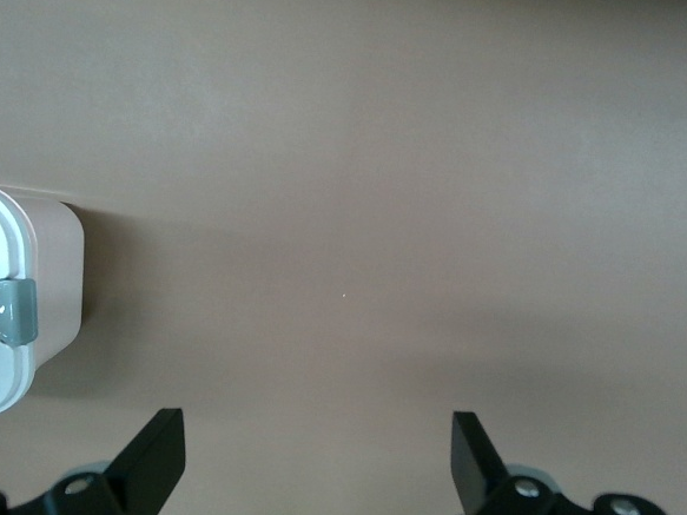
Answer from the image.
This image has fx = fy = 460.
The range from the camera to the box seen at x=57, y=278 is 51.2 centimetres.
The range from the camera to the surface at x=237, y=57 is 54.9 centimetres.
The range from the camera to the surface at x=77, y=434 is 63.1 centimetres.
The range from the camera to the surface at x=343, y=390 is 61.5 centimetres.
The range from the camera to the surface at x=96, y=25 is 54.5 centimetres.
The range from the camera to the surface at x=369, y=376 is 61.1 centimetres.
